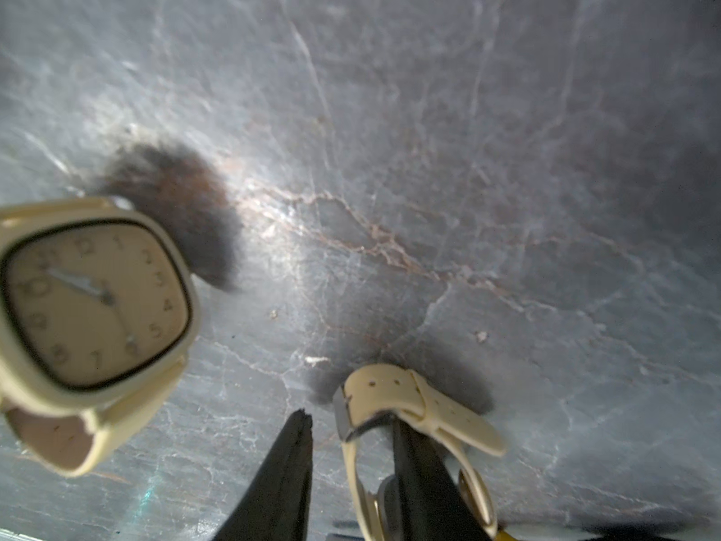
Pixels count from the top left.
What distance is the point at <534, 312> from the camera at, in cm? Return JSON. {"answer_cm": 7.7}
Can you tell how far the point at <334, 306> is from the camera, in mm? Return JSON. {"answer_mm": 80}
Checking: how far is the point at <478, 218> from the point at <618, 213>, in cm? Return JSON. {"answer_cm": 2.7}
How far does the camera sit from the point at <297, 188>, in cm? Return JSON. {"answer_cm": 6.2}
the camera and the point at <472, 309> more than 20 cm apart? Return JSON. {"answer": false}
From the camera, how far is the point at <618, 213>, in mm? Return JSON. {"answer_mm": 62}
